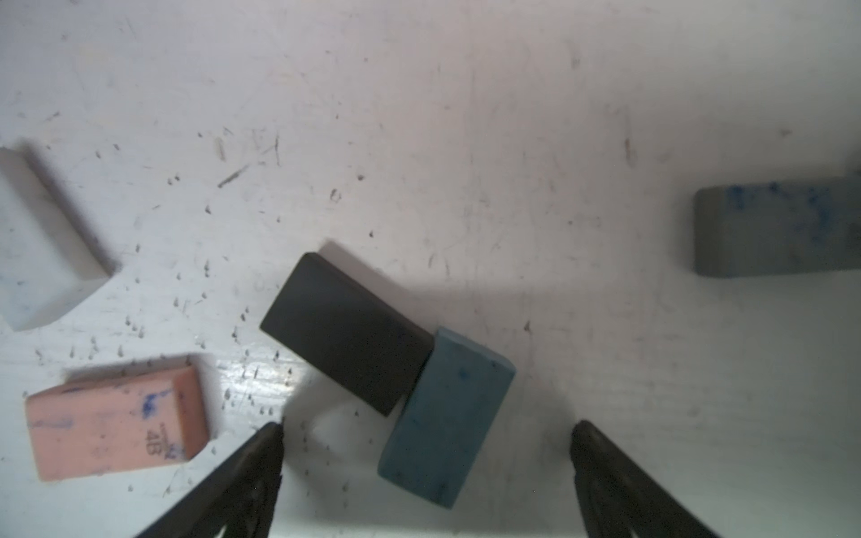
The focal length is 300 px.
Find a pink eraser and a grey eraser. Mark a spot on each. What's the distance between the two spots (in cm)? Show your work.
Pink eraser: at (112, 429), depth ~ 8.7 cm
Grey eraser: at (769, 233), depth ~ 8.5 cm
Difference in the image plane ~ 19.5 cm
Depth difference = 8.7 - 8.5 = 0.2 cm
Total distance = sqrt(difference in the image plane**2 + depth difference**2) = sqrt(19.5**2 + 0.2**2) = 19.5 cm
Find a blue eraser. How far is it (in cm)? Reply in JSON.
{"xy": [443, 419], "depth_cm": 8.8}
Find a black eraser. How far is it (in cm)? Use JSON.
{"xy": [345, 331], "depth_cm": 8.8}
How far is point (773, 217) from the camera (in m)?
0.085
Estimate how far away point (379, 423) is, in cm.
9.7
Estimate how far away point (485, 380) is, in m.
0.087
